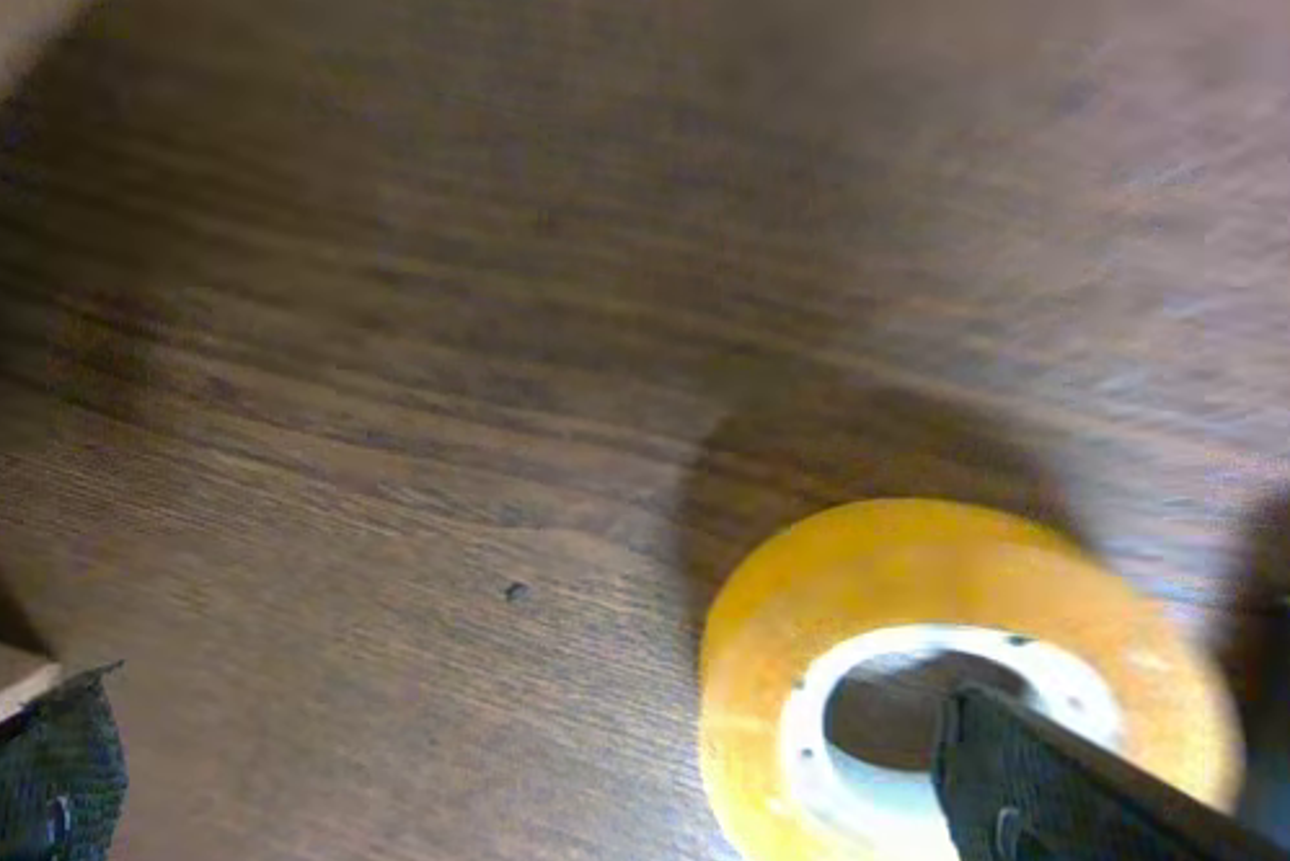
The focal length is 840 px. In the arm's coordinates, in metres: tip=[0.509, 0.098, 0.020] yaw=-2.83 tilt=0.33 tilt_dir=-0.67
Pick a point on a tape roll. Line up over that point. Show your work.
Tape roll: at (919, 577)
Where the gripper would land: (572, 623)
Offset right in the picture ~ 0.043 m
Offset up in the picture ~ 0.014 m
Picture right, in the arm's axes = (cos(yaw), sin(yaw)) = (cos(-2.83), sin(-2.83)) = (-0.952, -0.307)
Picture up, in the arm's axes = (-sin(yaw), cos(yaw)) = (0.307, -0.952)
Move = offset right * picture right + offset up * picture up = 0.043 * (-0.952, -0.307) + 0.014 * (0.307, -0.952) = (-0.037, -0.027) m
Target = tip + move = (0.509, 0.098) + (-0.037, -0.027) = (0.472, 0.071) m
Distance to move = sqrt((-0.037)**2 + (-0.027)**2) = 0.046 m
Already lined up (within 0.02 m)? 0.046 >= 0.02, so no
